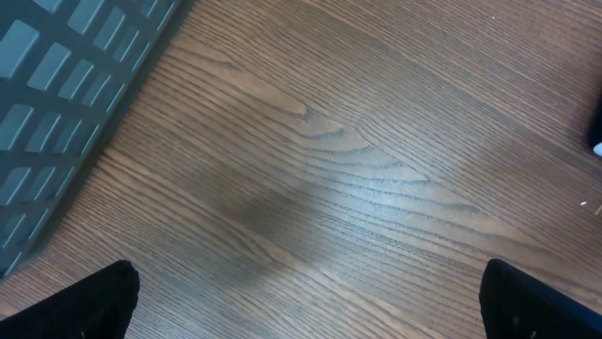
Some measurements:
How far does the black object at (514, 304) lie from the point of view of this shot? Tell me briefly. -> The black object at (514, 304) sits 7.9 cm from the camera.
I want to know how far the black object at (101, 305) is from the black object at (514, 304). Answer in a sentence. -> The black object at (101, 305) and the black object at (514, 304) sit about 10.5 cm from each other.
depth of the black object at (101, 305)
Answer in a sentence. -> The black object at (101, 305) appears at a camera distance of 7.3 cm.
